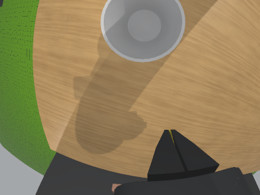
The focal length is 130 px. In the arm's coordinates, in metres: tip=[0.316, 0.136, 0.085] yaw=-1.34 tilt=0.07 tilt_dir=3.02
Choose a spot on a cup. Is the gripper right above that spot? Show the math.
Cup: pixel (143, 22)
Going straight down, the gripper lands at: (160, 89)
Offset right in the picture ≈ -0.026 m
Offset up in the picture ≈ 0.111 m
Picture right, in the arm's axes = (cos(yaw), sin(yaw)) = (cos(-1.34), sin(-1.34)) = (0.229, -0.973)
Picture up, in the arm's axes = (-sin(yaw), cos(yaw)) = (0.973, 0.229)
Move = offset right · picture right + offset up · picture up = -0.026 · (0.229, -0.973) + 0.111 · (0.973, 0.229) = (0.102, 0.051) m
Target = tip + move = (0.316, 0.136) + (0.102, 0.051) = (0.418, 0.187) m
Distance to move = √(0.102² + 0.051²) = 0.114 m
Lined up (within 0.02 m)? 0.114 ≥ 0.02, so no
